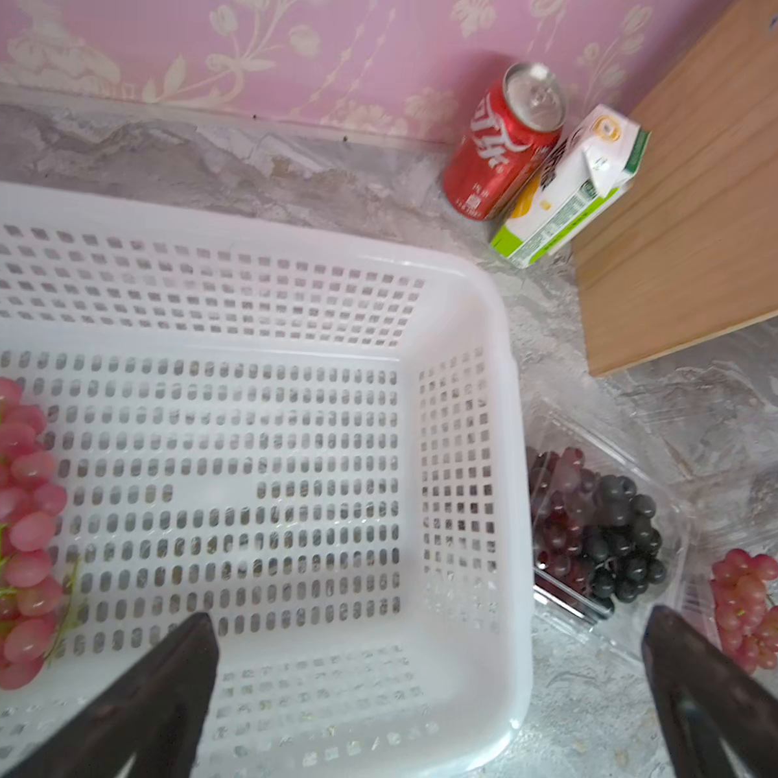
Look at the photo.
Measured from the fingertips in the gripper frame, the lid seen at (x=530, y=85) lies 7.2 centimeters right, 12.5 centimeters up and 31.2 centimeters forward.
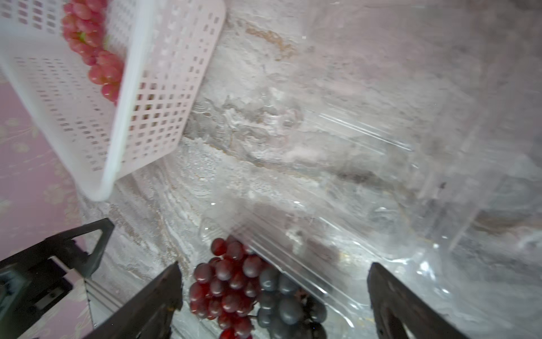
Measured from the fingertips in the gripper frame, the white basket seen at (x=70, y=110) lies 28.7 centimeters left, 3.4 centimeters up and 20.9 centimeters forward.
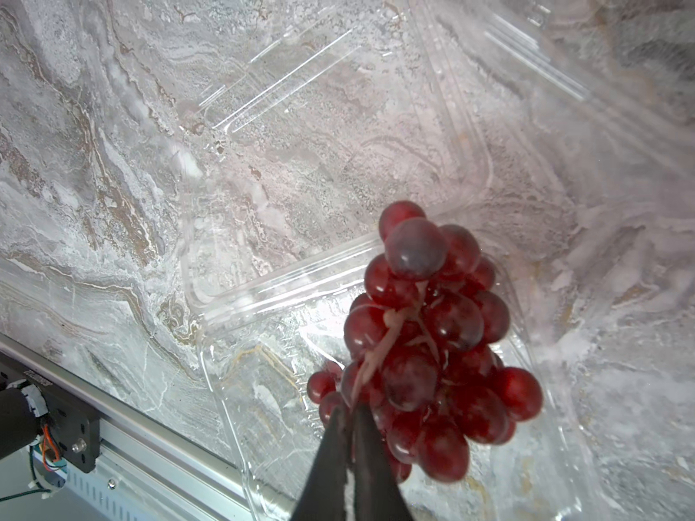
Measured from the fingertips in the gripper frame, the container seen at (x=333, y=105) lies 0.9 centimeters left, 8.4 centimeters up and 13.5 centimeters forward.
